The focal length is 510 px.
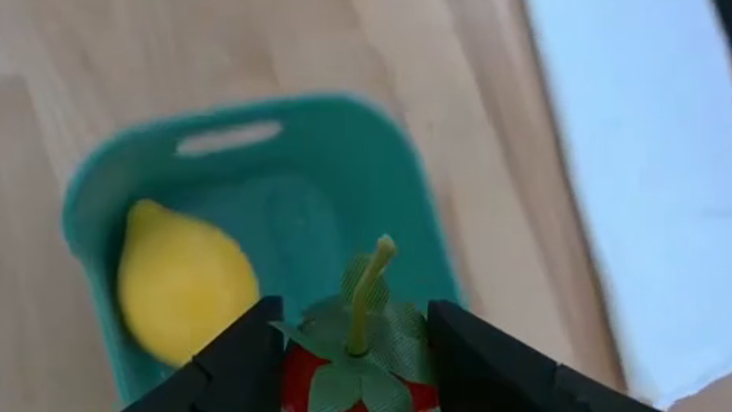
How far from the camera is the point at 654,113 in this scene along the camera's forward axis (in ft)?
0.90

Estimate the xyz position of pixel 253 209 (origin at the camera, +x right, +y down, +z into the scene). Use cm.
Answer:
(-4.2, 0.2, 18.7)

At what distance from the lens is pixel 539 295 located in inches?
9.33

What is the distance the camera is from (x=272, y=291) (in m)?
0.19

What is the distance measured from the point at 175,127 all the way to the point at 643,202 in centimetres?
22.8

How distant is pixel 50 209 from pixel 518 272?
193 mm

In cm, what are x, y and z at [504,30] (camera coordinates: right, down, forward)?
(6.6, -8.4, 25.5)

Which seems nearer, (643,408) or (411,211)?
(643,408)

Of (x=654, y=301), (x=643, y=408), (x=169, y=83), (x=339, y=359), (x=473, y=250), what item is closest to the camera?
(x=643, y=408)

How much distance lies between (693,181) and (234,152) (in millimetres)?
240

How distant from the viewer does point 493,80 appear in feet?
0.81

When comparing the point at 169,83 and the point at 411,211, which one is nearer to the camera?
the point at 411,211

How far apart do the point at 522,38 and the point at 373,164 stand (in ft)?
0.44

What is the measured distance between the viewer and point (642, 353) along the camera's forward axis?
0.792 ft

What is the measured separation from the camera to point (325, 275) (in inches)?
7.64

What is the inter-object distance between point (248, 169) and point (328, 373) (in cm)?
10.4

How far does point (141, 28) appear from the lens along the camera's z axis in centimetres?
18.7

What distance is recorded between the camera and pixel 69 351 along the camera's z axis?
0.16 m

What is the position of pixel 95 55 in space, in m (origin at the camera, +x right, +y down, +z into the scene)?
(-0.099, -0.055, 0.179)

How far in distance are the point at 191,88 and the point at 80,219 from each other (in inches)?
3.23

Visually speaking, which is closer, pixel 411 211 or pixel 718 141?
pixel 411 211

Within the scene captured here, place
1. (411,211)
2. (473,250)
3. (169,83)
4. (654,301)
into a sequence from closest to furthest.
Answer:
(411,211), (169,83), (473,250), (654,301)

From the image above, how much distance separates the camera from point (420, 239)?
0.17m
